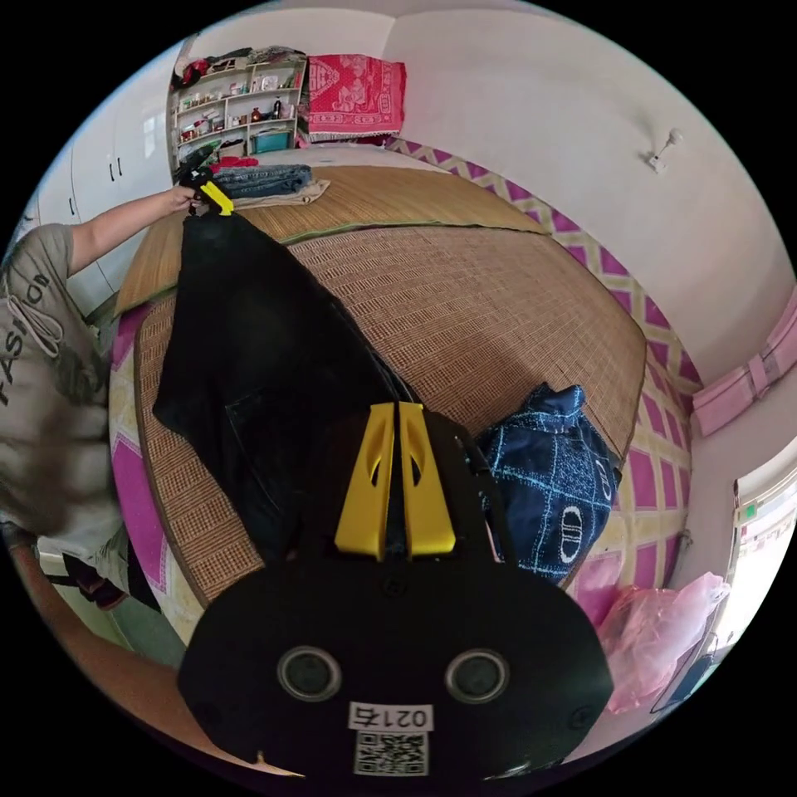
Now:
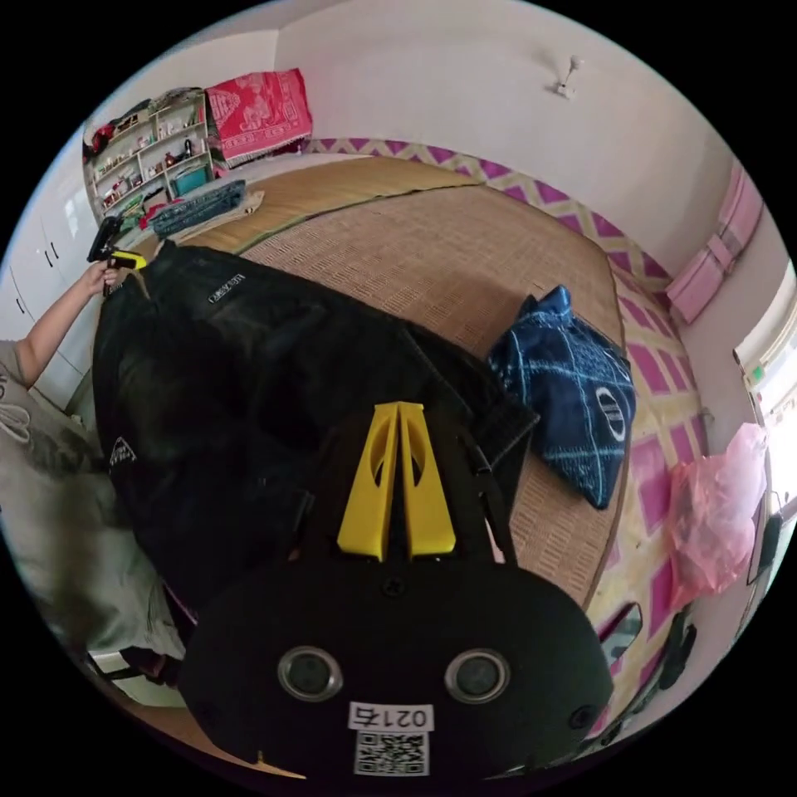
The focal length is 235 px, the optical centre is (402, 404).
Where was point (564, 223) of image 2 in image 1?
[616, 299]
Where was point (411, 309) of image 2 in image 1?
[415, 367]
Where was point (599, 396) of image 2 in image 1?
[566, 514]
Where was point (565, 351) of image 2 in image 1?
[549, 462]
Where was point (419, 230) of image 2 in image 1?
[462, 274]
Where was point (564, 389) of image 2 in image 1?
[529, 503]
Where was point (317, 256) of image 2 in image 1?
[350, 277]
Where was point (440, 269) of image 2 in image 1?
[464, 326]
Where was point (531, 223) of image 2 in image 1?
[581, 292]
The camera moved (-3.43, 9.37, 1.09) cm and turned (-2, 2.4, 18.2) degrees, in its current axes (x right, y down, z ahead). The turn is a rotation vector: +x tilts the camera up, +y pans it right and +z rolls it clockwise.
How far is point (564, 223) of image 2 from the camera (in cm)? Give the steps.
Same point in image 1: (616, 299)
Lens distortion: too large to triangulate
Estimated depth ≈ 108.3 cm
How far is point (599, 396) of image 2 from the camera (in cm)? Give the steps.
Same point in image 1: (566, 514)
Lens distortion: too large to triangulate
Estimated depth ≈ 31.6 cm
